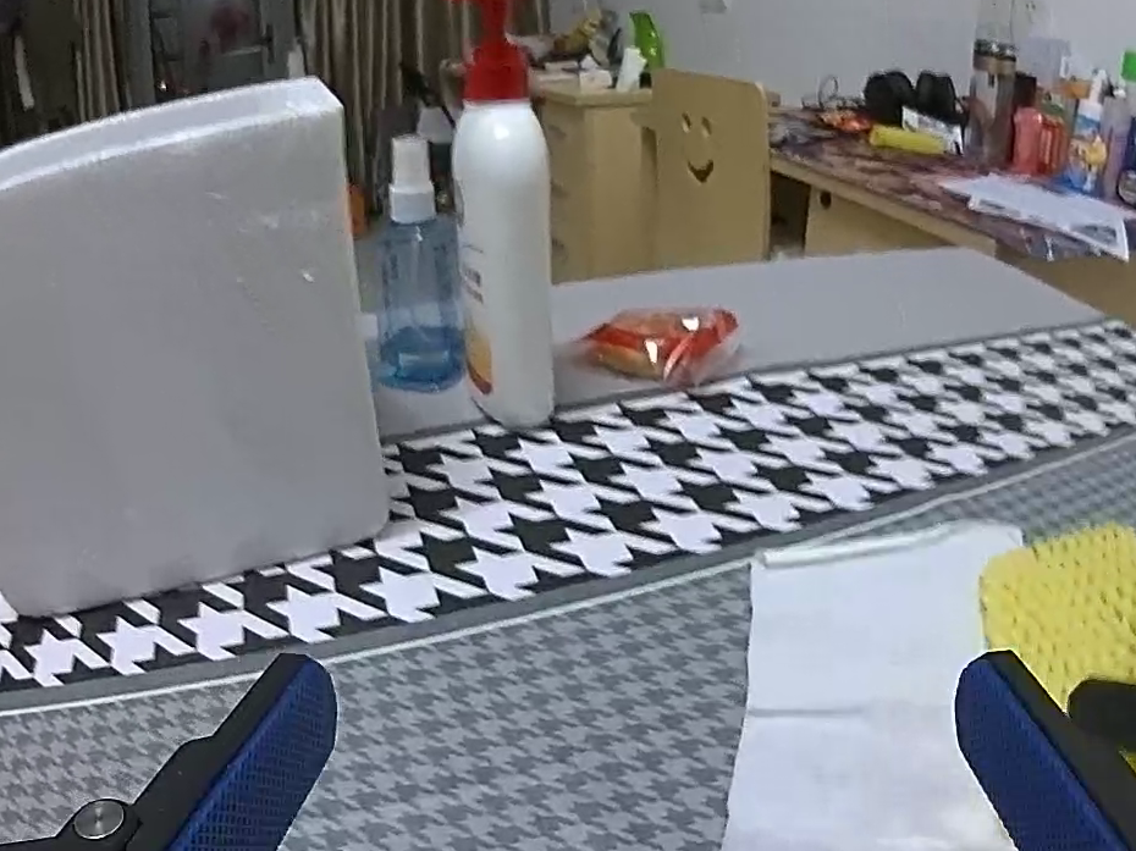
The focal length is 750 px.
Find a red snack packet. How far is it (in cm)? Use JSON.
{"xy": [668, 346], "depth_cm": 38.2}
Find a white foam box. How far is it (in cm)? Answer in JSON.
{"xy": [125, 308], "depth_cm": 18.8}
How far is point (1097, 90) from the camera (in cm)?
97.1
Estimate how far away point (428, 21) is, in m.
3.118
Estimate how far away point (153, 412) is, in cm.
20.8
